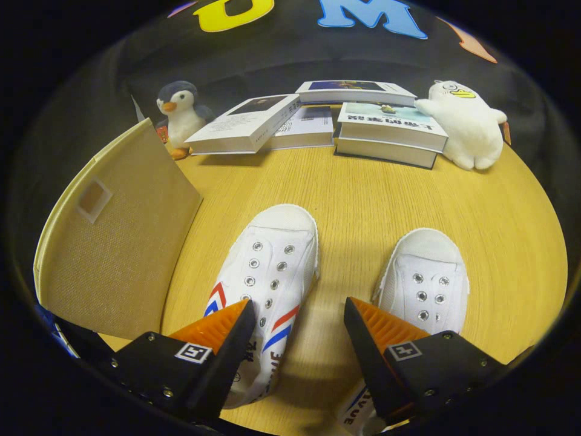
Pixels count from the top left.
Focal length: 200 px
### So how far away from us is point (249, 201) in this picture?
270 mm.

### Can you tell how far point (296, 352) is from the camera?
137 mm.

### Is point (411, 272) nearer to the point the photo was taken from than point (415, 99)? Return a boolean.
True

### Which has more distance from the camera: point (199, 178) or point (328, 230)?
Point (199, 178).

